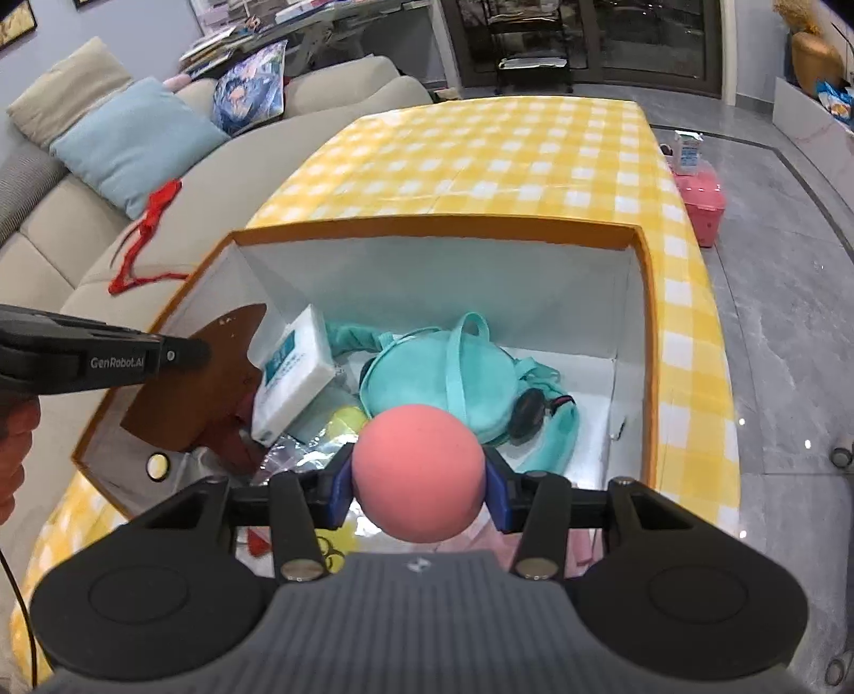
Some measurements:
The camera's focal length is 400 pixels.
Tell me the width of the pink ball in the real world.
(A) 2.3 cm
(B) 4.4 cm
(C) 1.2 cm
(D) 0.6 cm
Answer:
B
